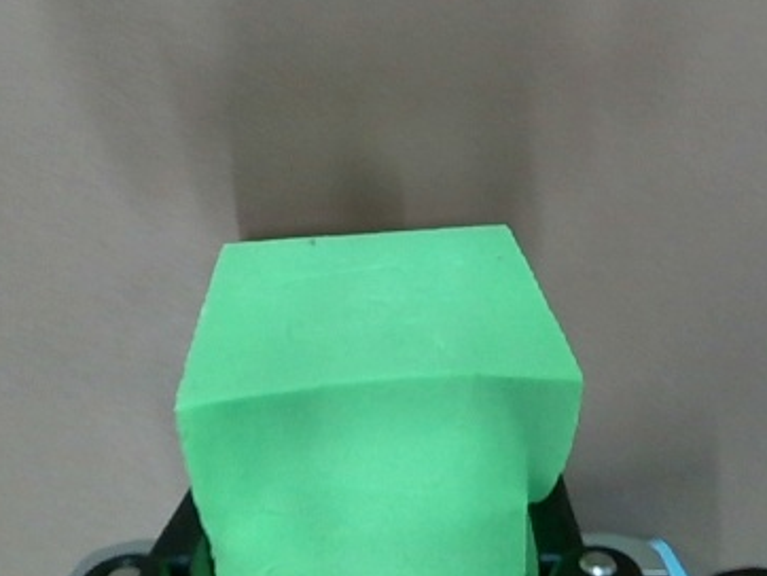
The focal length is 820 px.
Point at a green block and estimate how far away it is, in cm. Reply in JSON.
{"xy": [380, 394], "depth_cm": 11.9}
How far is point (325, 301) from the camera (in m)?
0.141
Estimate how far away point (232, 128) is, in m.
0.180
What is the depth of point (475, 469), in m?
0.125
